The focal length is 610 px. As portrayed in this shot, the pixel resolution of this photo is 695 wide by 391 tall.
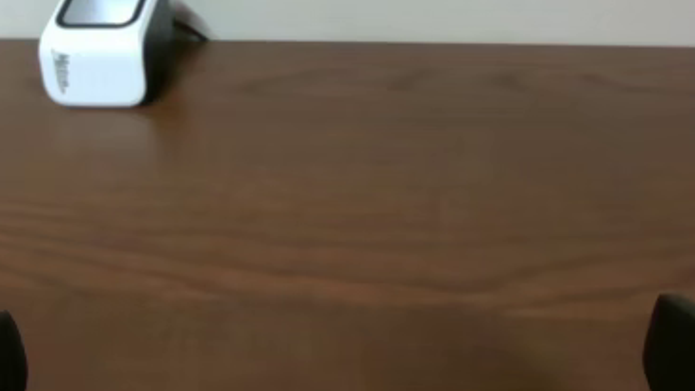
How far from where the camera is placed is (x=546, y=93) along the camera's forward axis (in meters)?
0.51

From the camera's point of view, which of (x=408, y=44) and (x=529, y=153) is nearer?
(x=529, y=153)

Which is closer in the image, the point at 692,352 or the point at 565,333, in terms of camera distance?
the point at 692,352

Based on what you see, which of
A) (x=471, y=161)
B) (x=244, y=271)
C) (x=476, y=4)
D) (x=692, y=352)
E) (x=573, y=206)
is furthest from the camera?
(x=476, y=4)

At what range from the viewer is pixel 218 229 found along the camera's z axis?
372mm

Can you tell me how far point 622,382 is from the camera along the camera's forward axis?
28.7cm

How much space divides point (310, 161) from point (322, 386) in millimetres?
181

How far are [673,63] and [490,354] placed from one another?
388 millimetres

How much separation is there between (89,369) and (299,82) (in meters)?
0.31

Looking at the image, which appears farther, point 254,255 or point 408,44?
point 408,44

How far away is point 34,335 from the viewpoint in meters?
0.31

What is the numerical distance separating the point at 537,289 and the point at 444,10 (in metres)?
0.34

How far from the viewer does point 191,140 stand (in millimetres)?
454

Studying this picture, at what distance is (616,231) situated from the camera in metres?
0.37

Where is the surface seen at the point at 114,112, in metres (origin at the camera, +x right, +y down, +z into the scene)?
(-0.191, -0.068, 0.490)

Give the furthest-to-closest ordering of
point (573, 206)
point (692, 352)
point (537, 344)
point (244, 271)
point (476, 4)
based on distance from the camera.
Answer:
point (476, 4) → point (573, 206) → point (244, 271) → point (537, 344) → point (692, 352)

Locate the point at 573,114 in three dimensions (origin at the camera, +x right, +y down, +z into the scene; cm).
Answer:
(17.5, -6.4, 48.0)

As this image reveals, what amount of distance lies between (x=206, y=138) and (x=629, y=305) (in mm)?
299

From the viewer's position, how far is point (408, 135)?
0.46m

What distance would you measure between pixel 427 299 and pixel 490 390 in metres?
0.06

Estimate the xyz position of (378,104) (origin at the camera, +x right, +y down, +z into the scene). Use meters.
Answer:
(0.025, -0.074, 0.494)

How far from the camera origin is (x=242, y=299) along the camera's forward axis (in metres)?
0.33

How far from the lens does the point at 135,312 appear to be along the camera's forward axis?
0.32 meters
